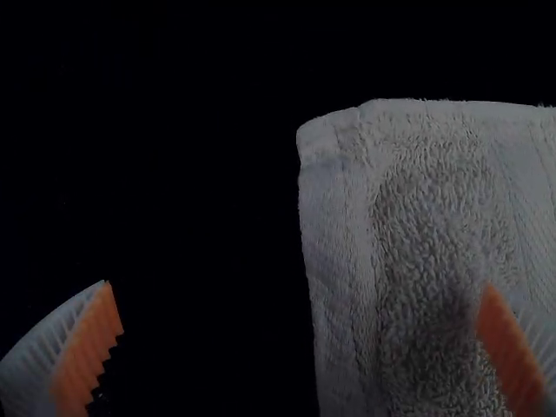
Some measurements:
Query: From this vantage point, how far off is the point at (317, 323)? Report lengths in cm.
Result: That's 12.5 centimetres.
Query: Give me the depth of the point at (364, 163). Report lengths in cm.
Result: That's 13.7 centimetres.
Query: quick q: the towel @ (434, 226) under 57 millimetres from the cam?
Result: Nope.
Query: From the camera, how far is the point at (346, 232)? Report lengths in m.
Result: Depth: 0.132 metres.
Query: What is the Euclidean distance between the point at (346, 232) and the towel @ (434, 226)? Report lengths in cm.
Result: The distance is about 2.6 centimetres.
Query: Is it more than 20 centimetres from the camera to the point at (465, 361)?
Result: Nope.
